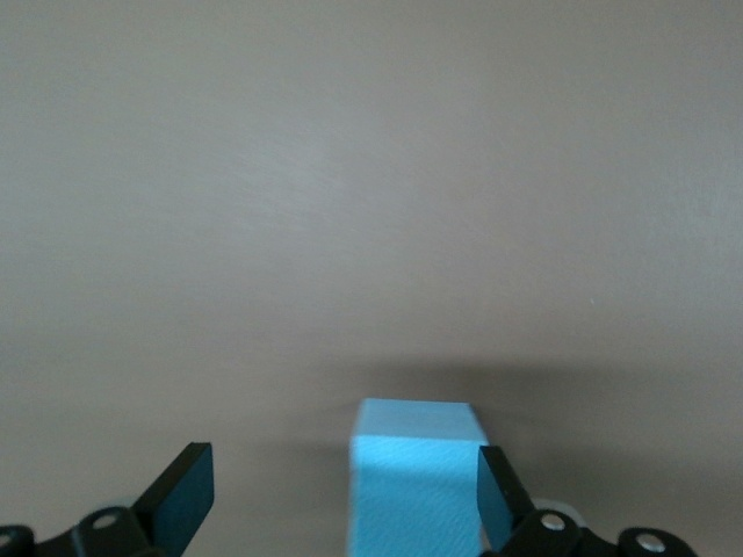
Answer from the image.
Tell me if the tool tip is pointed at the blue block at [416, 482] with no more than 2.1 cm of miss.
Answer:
no
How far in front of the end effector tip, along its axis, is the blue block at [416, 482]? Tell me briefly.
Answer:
1.7 cm forward.
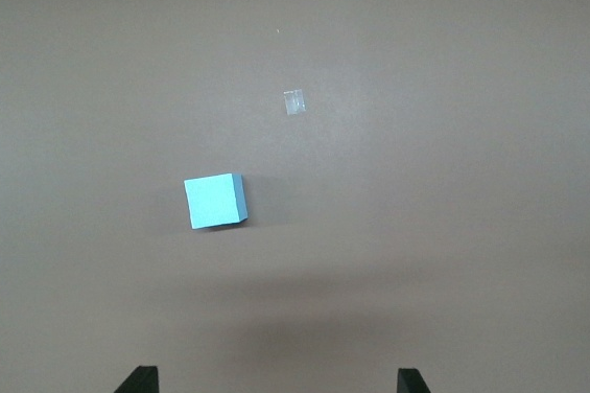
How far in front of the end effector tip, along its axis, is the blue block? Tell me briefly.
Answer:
33.9 cm forward.
